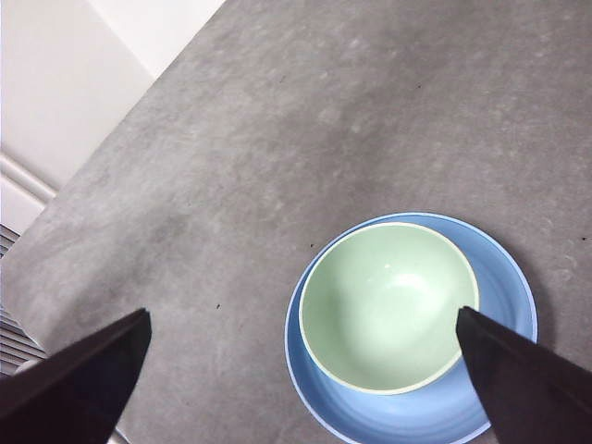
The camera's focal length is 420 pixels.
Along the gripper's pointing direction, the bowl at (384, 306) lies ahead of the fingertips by 21 cm.
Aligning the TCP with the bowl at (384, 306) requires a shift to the right.
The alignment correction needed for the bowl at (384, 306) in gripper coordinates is 7 cm to the right and 13 cm down.
